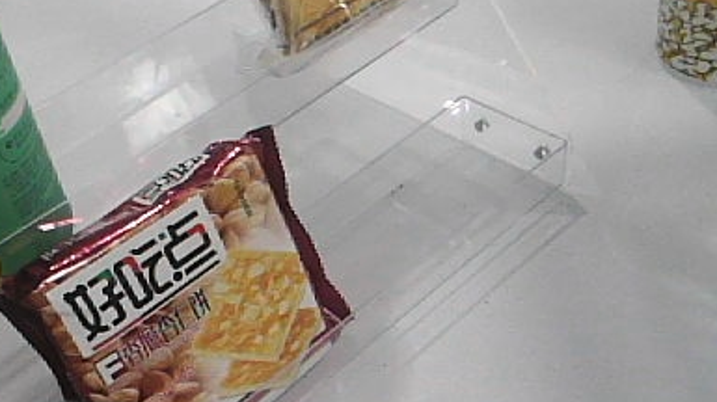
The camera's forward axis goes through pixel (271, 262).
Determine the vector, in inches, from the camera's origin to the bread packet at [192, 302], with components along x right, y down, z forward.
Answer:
[-1.4, 0.7, 16.1]
